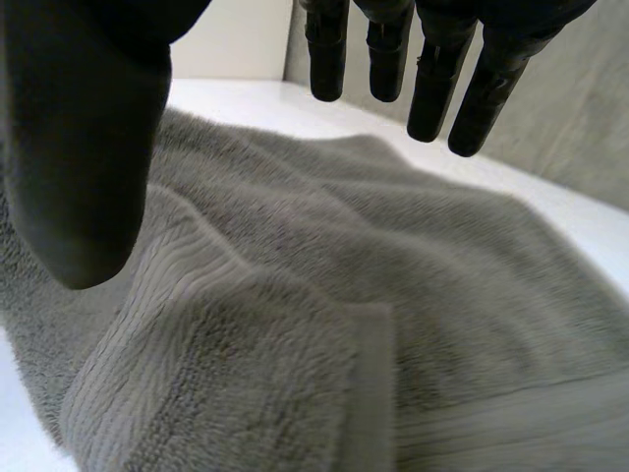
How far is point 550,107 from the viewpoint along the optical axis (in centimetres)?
52.0

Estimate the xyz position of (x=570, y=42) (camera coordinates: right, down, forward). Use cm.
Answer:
(33.1, -24.3, 48.9)

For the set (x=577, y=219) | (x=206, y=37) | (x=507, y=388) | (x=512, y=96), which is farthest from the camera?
(x=206, y=37)

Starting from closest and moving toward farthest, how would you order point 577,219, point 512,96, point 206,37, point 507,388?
point 507,388
point 577,219
point 512,96
point 206,37

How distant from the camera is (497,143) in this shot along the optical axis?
58.1 cm

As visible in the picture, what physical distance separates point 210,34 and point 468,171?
52.5 cm

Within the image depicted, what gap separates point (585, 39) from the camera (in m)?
0.478

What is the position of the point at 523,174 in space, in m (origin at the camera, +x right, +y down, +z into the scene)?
(0.305, -0.084, 0.554)

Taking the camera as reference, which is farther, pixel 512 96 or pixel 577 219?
pixel 512 96

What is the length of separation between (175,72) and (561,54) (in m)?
0.613

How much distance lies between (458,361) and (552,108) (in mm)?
482

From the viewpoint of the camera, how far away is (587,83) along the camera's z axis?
486mm

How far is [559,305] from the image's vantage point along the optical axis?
224mm

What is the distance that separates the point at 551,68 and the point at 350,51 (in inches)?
14.12

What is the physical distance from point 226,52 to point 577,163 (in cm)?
62.6

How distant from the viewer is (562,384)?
18.0cm

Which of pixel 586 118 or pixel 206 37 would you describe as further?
pixel 206 37

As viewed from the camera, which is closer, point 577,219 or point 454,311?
point 454,311

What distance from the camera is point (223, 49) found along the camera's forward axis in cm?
74.2

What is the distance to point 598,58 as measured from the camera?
1.553 ft

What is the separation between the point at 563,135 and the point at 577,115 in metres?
0.028

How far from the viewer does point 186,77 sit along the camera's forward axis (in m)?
0.721

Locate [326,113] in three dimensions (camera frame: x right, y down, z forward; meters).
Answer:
(0.027, -0.202, 0.657)
